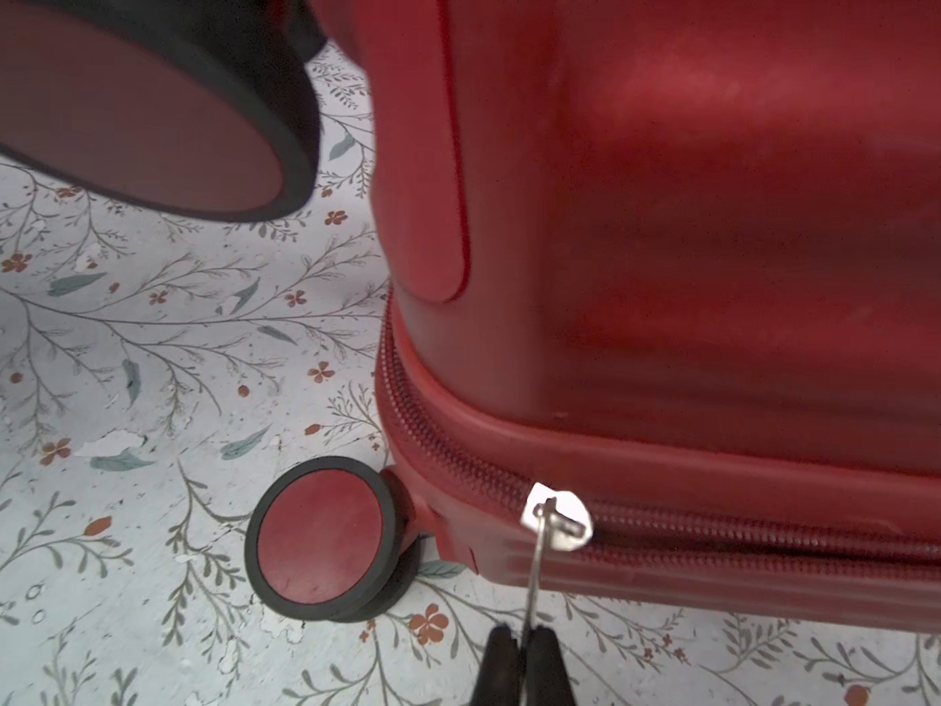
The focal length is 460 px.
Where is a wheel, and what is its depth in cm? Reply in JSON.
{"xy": [330, 568], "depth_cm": 17.7}
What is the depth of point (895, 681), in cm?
18.9
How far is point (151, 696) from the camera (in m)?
0.182
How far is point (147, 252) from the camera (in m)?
0.323
